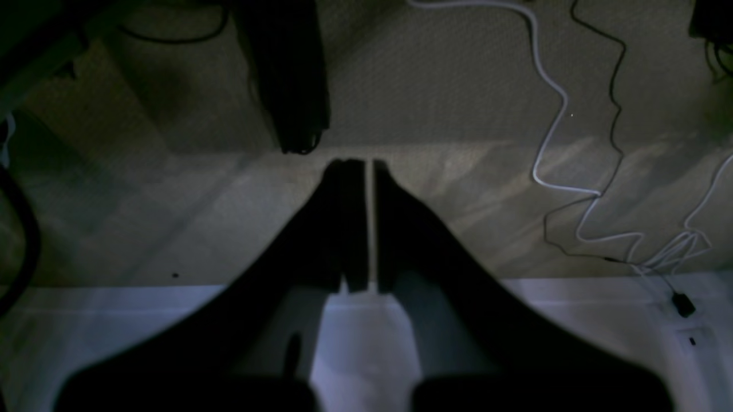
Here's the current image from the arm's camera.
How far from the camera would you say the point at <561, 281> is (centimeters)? 123.9 cm.
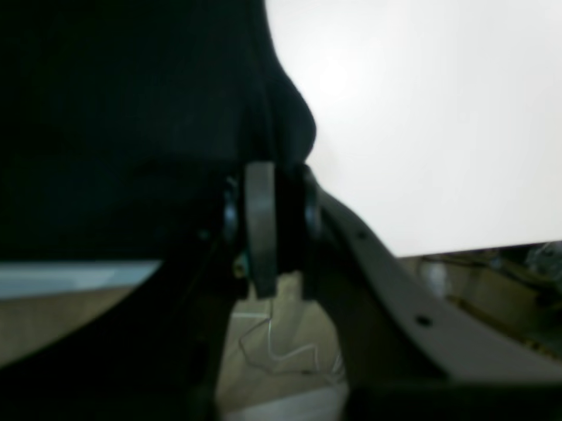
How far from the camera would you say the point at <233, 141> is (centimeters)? 12.3 cm.
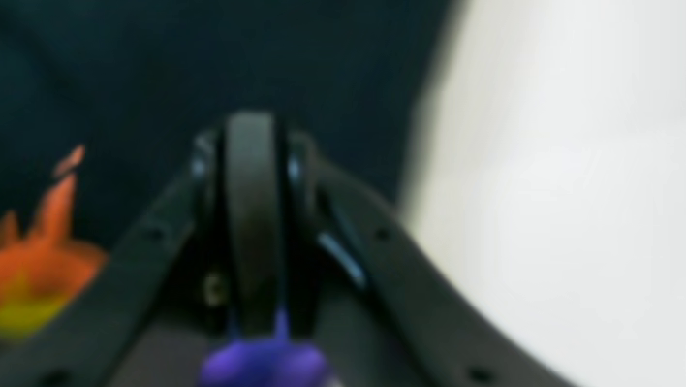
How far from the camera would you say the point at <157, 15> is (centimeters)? 23.6 cm.
